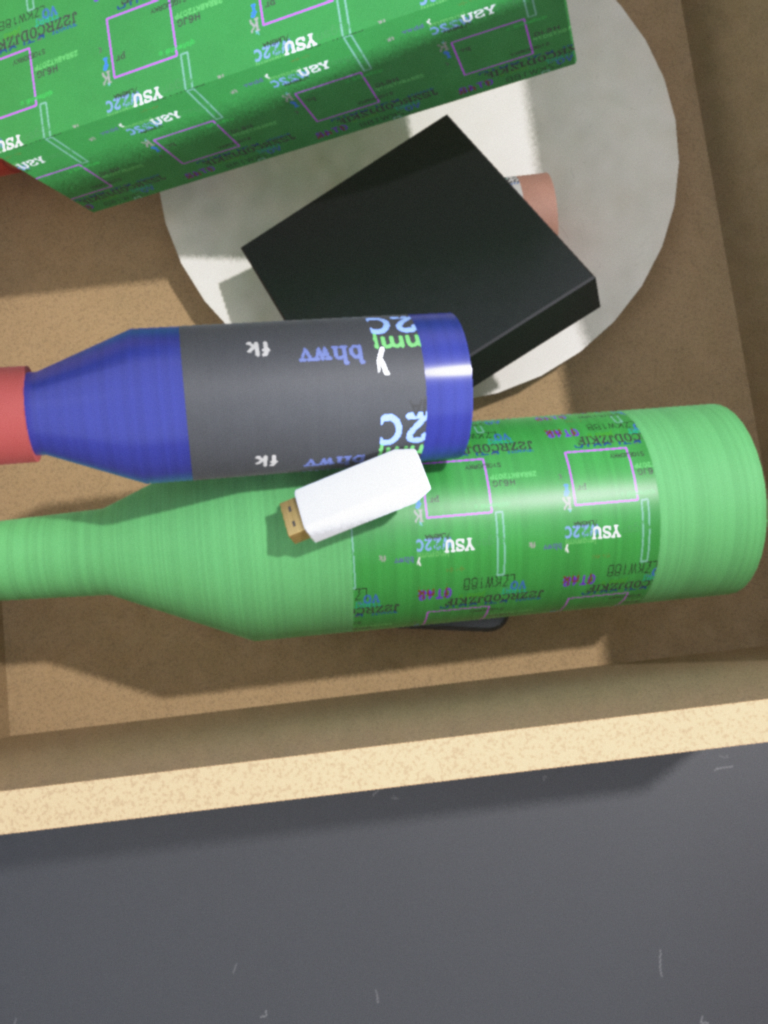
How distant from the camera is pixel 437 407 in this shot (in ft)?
0.936

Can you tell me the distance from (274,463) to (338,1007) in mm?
280

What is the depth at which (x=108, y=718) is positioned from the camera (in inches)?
17.21

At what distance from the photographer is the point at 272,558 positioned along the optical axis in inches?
12.06

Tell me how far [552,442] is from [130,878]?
287mm

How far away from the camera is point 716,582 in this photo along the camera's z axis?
0.340 m

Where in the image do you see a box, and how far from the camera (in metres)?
(429, 251), 0.380 metres

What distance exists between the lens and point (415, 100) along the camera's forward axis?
0.361 meters

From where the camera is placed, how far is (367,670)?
44.0 centimetres

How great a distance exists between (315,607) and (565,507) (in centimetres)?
9.4

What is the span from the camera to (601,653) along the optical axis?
17.33 inches

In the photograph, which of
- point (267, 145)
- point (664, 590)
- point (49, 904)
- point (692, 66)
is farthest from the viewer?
point (692, 66)

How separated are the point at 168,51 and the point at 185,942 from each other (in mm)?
381

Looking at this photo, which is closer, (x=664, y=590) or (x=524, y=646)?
(x=664, y=590)

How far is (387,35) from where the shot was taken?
0.316 metres

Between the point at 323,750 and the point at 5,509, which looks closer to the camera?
the point at 323,750

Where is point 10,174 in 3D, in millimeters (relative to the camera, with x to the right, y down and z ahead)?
(-188, -170, 459)

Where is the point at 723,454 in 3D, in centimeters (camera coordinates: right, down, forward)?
(12.2, -2.1, 32.9)
